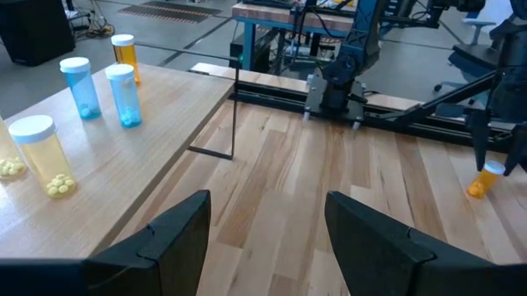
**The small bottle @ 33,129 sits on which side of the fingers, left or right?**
Left

